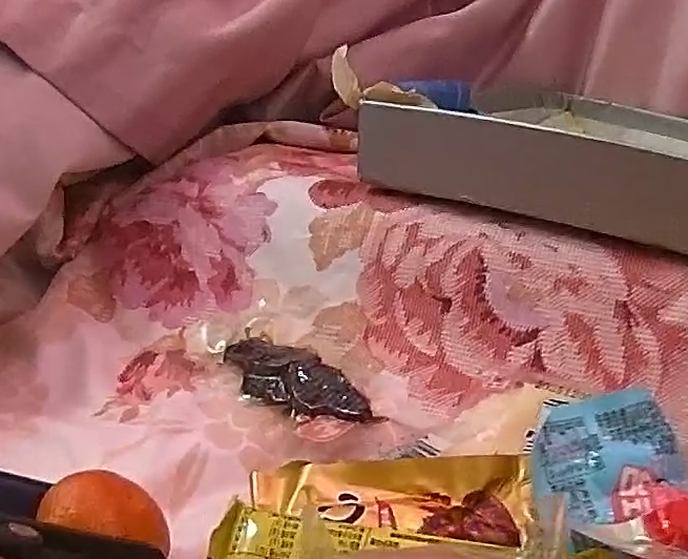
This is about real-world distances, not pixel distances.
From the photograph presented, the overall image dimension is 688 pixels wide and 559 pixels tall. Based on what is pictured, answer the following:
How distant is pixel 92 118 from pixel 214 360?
0.14 metres

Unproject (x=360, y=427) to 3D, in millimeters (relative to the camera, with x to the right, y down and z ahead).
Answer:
(6, 50, 263)

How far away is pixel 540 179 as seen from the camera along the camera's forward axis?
0.956 ft

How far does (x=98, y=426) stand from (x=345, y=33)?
0.27m

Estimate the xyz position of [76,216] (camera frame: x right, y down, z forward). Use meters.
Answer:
(-0.142, -0.039, 0.402)

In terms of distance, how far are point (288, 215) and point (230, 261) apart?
0.03 m

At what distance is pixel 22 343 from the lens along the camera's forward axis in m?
0.34

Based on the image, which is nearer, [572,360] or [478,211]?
[572,360]

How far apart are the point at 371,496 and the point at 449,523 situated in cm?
2.5

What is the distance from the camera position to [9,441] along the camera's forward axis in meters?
0.28

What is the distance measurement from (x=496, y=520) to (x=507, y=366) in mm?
87

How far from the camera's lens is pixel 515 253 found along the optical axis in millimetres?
300

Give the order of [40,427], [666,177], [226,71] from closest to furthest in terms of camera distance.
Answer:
[666,177]
[40,427]
[226,71]

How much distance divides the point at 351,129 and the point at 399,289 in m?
0.15

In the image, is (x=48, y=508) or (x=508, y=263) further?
(x=508, y=263)

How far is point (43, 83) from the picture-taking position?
34.3 centimetres

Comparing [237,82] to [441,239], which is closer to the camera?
[441,239]

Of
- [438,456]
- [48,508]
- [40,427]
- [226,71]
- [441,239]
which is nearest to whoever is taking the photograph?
[48,508]

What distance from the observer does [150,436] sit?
0.27 metres

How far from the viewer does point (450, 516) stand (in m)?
0.21

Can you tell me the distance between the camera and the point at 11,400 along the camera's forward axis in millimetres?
310

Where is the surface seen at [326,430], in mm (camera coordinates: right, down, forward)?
(-6, 52, 266)

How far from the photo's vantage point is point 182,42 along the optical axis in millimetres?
374
